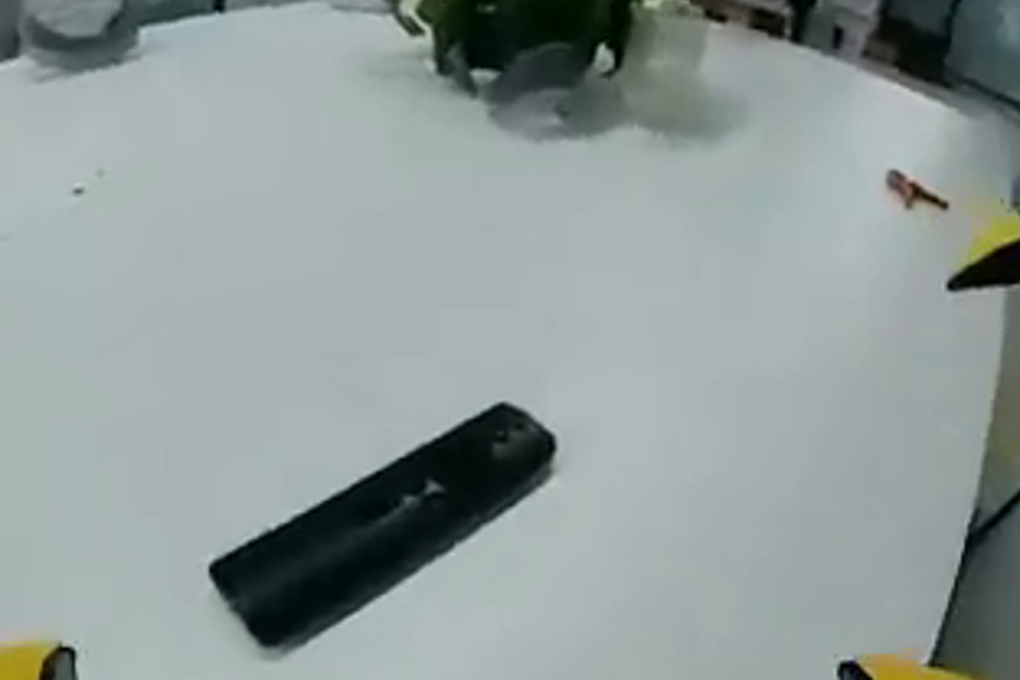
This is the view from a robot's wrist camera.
<question>Compared with 90 mm, is the long black remote control wider?</question>
<answer>nope</answer>
<question>To place the long black remote control at the horizontal centre of the image, should we move it left or right?</question>
<answer>right</answer>
